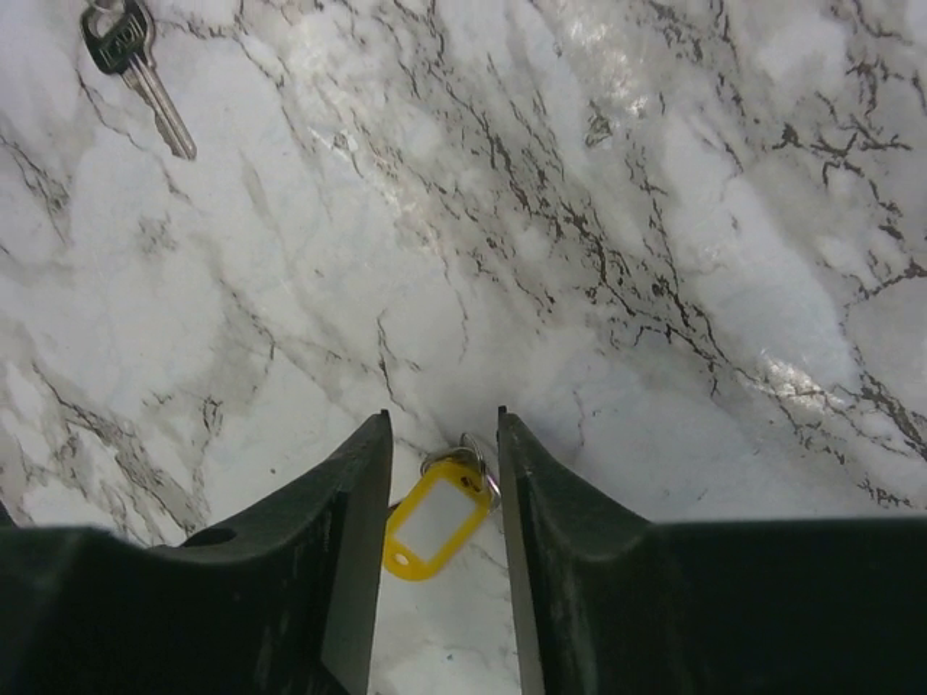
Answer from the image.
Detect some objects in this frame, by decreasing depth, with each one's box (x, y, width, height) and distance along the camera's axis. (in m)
yellow key tag: [384, 459, 110, 122]; 0.174 m
silver key: [81, 0, 116, 159]; 0.170 m

